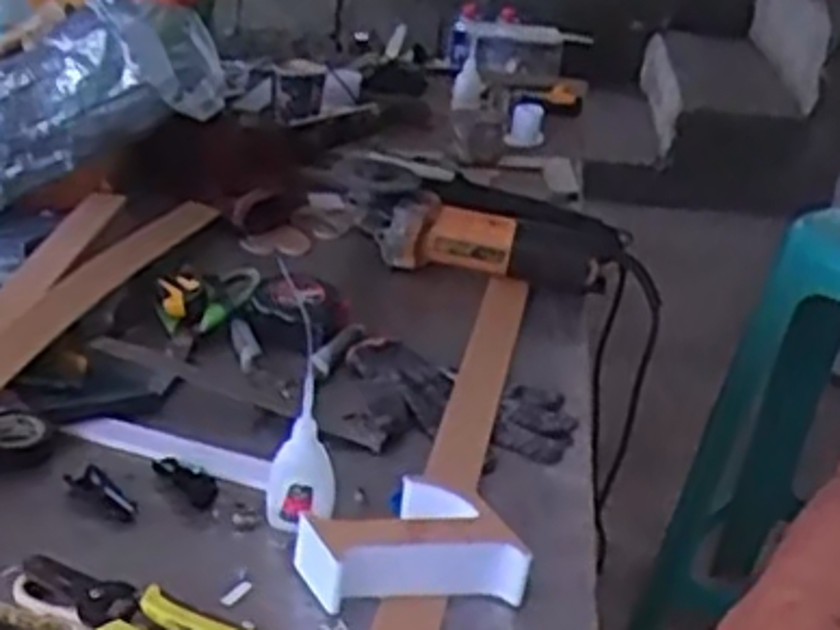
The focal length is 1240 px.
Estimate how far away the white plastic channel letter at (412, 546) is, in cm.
79.4
